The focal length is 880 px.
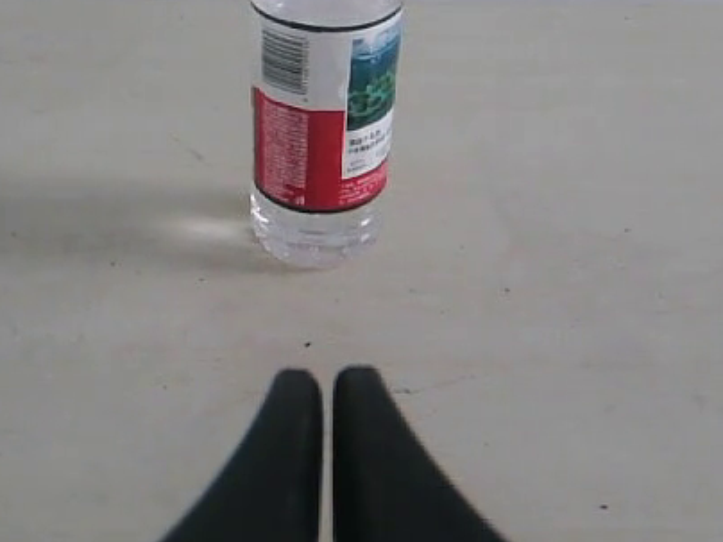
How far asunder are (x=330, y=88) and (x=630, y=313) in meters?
0.173

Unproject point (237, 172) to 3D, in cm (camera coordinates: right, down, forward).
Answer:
(-6.9, -5.4, 48.1)

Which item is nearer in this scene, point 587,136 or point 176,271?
point 176,271

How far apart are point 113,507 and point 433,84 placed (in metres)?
0.353

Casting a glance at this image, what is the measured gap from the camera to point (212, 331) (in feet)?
1.264

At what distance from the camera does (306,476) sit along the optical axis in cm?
9.1

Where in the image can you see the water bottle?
(324,70)

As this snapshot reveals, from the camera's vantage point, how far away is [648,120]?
1.797ft

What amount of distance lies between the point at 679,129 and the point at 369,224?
23.5 cm

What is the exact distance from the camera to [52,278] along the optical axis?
1.335 ft

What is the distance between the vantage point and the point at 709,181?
0.498m

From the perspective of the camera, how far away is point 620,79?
58.8cm

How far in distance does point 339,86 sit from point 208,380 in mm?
131

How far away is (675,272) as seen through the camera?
43.4 cm

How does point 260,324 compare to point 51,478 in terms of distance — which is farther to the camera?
point 260,324

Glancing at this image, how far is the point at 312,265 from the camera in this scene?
16.50 inches

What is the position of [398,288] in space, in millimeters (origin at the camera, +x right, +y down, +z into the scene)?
(17, 8, 413)

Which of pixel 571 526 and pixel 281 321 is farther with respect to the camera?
pixel 281 321
